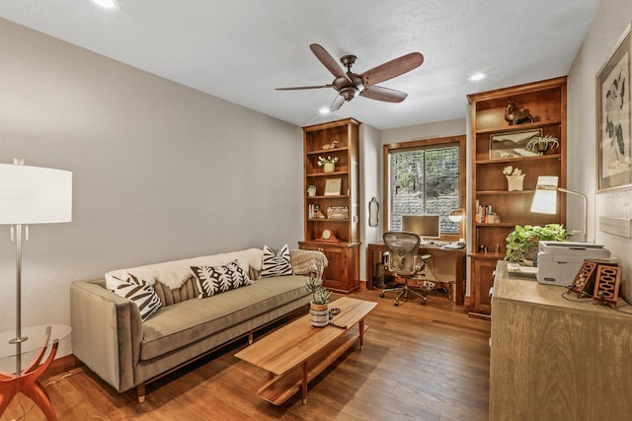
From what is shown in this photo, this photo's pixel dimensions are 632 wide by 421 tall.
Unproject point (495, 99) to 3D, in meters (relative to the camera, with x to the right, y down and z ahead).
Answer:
(2.08, -1.30, 3.48)

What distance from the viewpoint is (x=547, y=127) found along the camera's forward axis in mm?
3357

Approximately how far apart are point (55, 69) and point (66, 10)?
1.79 ft

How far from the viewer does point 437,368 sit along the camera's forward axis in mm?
2414

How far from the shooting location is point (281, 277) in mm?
3596

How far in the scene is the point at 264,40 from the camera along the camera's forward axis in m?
2.35

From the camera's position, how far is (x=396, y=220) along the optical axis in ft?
16.9

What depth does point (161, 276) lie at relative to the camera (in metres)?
2.71

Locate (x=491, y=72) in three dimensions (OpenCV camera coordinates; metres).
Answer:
(1.72, -1.36, 2.94)

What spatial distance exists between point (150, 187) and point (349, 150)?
2.77 meters

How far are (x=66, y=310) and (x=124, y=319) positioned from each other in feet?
2.99

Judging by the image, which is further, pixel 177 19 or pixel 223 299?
pixel 223 299

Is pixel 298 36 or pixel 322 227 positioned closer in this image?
pixel 298 36

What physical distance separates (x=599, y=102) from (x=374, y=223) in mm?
3327

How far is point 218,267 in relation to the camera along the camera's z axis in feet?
10.1

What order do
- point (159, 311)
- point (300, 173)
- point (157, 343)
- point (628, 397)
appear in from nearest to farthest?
point (628, 397), point (157, 343), point (159, 311), point (300, 173)

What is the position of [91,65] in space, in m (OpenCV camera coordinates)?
(-1.89, -1.22, 2.52)

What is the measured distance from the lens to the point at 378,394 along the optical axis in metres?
2.08

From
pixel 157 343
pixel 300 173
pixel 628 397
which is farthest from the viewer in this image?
pixel 300 173

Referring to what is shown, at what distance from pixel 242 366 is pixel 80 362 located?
1311mm

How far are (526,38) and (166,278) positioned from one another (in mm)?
3621

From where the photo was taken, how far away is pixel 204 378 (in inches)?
90.4

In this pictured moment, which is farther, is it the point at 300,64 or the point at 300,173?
the point at 300,173
